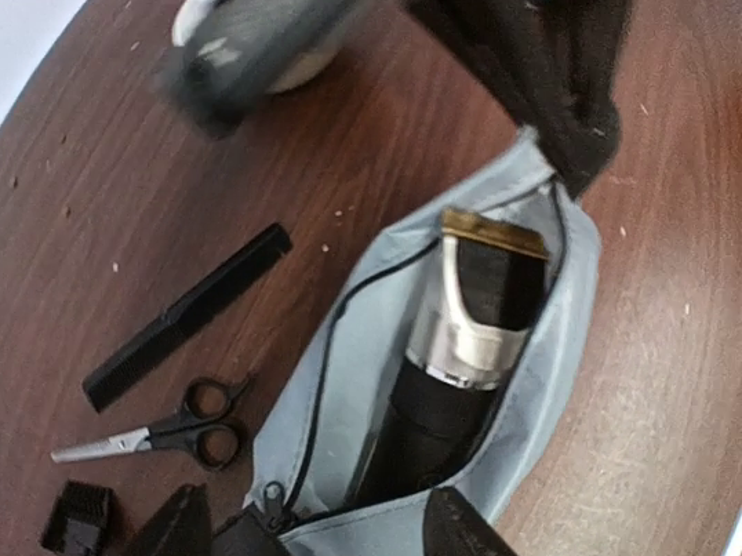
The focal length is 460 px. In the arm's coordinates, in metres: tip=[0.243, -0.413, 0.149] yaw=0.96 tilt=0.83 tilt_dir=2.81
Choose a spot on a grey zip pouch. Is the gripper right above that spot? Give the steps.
Grey zip pouch: at (320, 428)
Going straight down, the gripper lands at: (376, 480)
Gap right in the image ≈ -0.018 m
Gap up in the image ≈ 0.020 m
Image right, in the arm's axes = (cos(yaw), sin(yaw)) = (cos(0.96), sin(0.96)) = (0.574, 0.819)
Image up, in the arm's axes = (-sin(yaw), cos(yaw)) = (-0.819, 0.574)
Move = gap right × image right + gap up × image up = -0.018 × (0.574, 0.819) + 0.020 × (-0.819, 0.574) = (-0.027, -0.003) m
New position = tip + move = (0.243, -0.413) + (-0.027, -0.003) = (0.216, -0.416) m
Length of the move = √((-0.027)² + (-0.003)²) = 0.027 m
Lined up (within 0.02 m)? 0.027 ≥ 0.02, so no
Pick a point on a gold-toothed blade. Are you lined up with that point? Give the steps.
Gold-toothed blade: at (468, 225)
Going straight down, the gripper lands at: (376, 480)
Gap right in the image ≈ 0.039 m
Gap up in the image ≈ 0.085 m
Image right, in the arm's axes = (cos(yaw), sin(yaw)) = (cos(0.96), sin(0.96)) = (0.574, 0.819)
Image up, in the arm's axes = (-sin(yaw), cos(yaw)) = (-0.819, 0.574)
Move = gap right × image right + gap up × image up = 0.039 × (0.574, 0.819) + 0.085 × (-0.819, 0.574) = (-0.047, 0.081) m
New position = tip + move = (0.243, -0.413) + (-0.047, 0.081) = (0.196, -0.332) m
Length of the move = √((-0.047)² + 0.081²) = 0.094 m
Lined up (within 0.02 m)? 0.094 ≥ 0.02, so no
